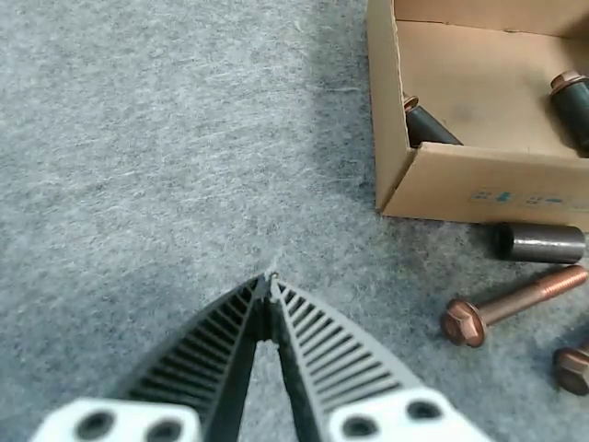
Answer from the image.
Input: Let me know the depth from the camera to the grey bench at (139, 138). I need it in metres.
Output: Approx. 0.215 m.
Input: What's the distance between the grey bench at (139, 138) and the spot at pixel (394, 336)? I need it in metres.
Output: Approx. 0.157 m.
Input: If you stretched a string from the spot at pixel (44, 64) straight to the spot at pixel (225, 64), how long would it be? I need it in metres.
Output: Approx. 0.102 m.
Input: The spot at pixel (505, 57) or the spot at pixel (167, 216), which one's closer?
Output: The spot at pixel (167, 216).
